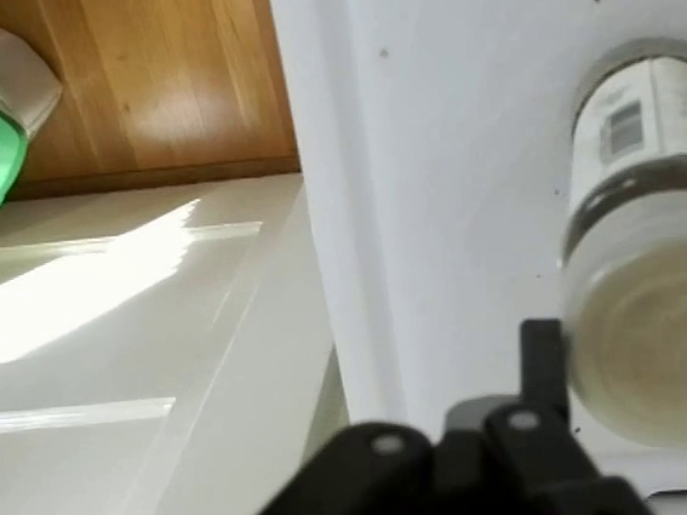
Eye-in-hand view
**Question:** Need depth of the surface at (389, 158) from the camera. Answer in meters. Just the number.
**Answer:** 0.269

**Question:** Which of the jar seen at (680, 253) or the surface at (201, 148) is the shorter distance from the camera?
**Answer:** jar seen at (680, 253)

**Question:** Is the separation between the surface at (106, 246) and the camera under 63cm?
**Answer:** no

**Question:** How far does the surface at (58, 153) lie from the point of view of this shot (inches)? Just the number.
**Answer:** 56.9

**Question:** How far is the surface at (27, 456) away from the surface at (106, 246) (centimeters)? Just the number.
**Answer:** 43.8

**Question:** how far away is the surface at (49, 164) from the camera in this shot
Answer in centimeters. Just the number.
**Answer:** 145.7

